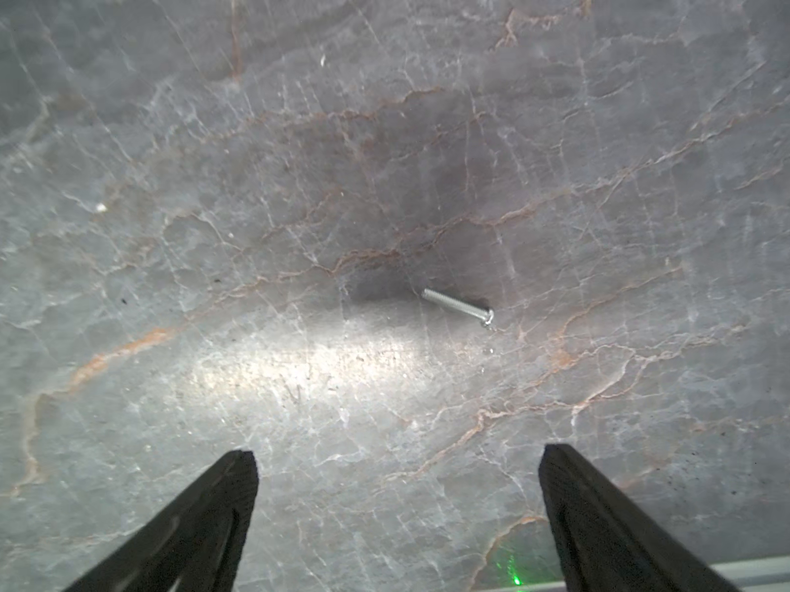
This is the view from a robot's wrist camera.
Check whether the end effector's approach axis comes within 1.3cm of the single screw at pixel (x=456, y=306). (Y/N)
N

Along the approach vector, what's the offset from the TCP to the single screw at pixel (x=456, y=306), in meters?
Roughly 0.068m

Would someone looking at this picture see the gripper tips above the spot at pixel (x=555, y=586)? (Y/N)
Y

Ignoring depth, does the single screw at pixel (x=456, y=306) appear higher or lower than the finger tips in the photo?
Higher

